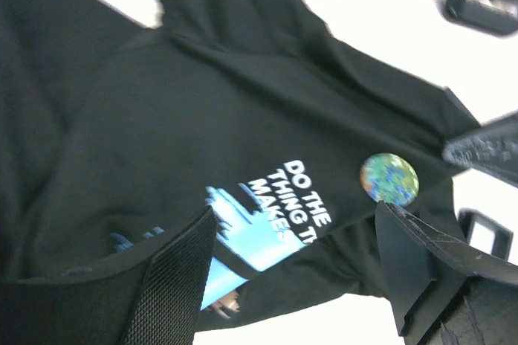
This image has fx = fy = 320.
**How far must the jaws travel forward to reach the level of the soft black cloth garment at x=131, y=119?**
10.1cm.

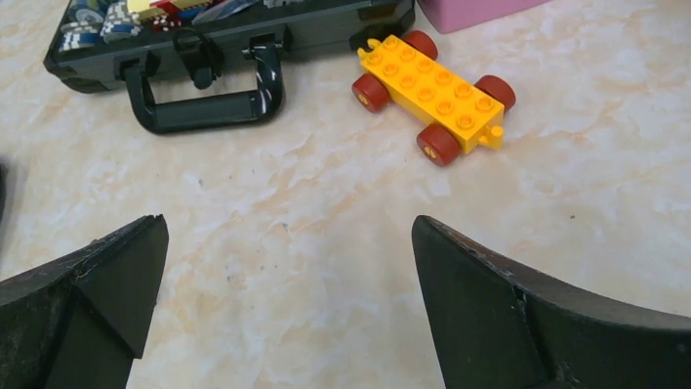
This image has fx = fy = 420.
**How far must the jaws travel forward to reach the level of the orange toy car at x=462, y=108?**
11.1cm.

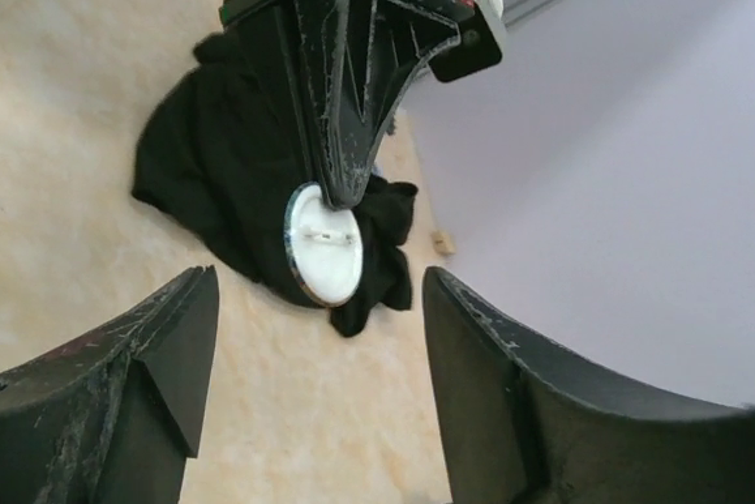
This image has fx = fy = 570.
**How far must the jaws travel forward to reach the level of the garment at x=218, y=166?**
23.3cm.

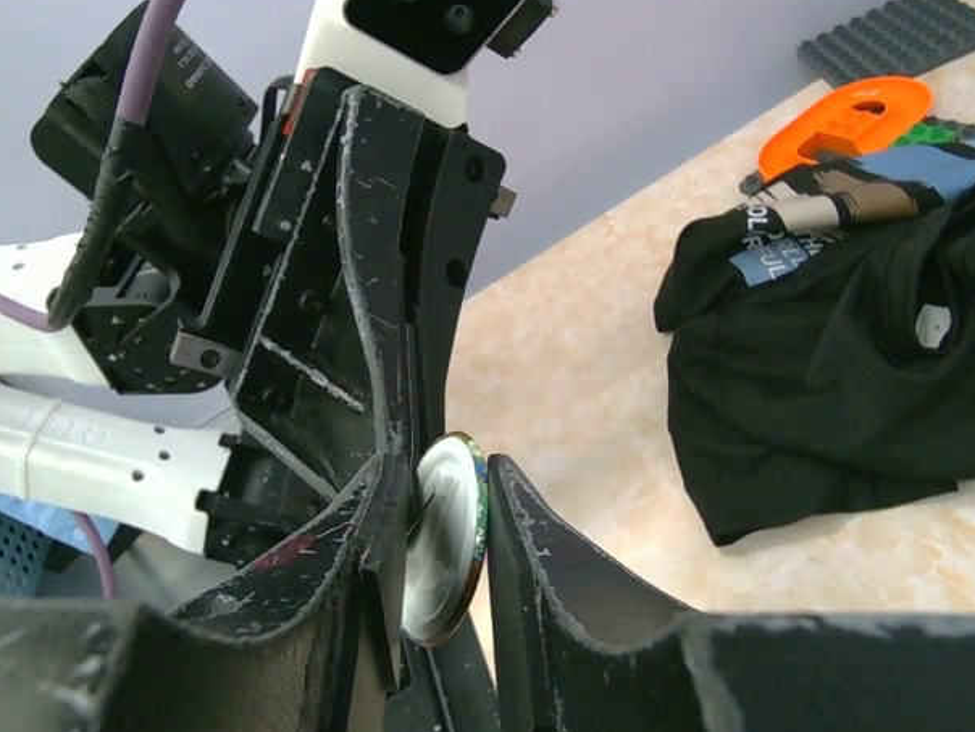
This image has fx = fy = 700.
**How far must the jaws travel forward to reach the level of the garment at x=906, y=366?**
16.7cm.

